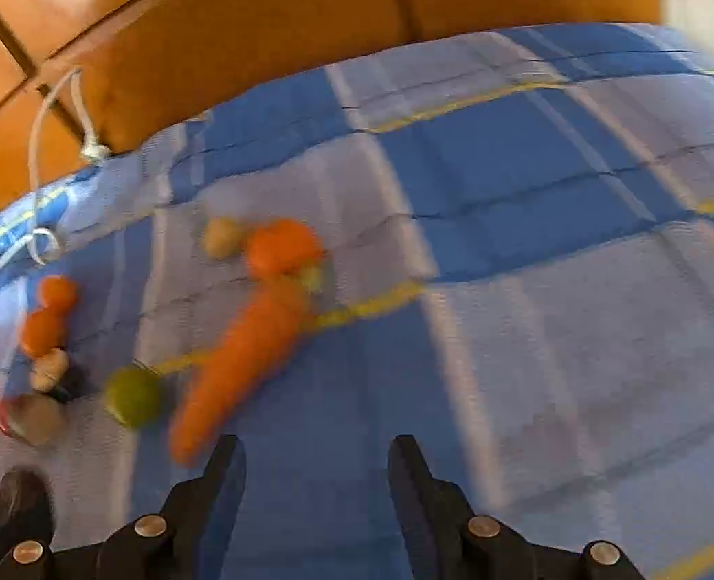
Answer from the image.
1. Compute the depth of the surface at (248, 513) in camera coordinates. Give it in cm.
About 14.9 centimeters
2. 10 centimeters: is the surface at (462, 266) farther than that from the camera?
Yes
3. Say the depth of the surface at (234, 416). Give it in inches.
About 7.2 inches
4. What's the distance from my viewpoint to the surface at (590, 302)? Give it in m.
About 0.168 meters
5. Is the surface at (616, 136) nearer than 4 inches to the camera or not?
No
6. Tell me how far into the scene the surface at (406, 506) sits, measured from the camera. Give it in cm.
About 8.5 centimeters
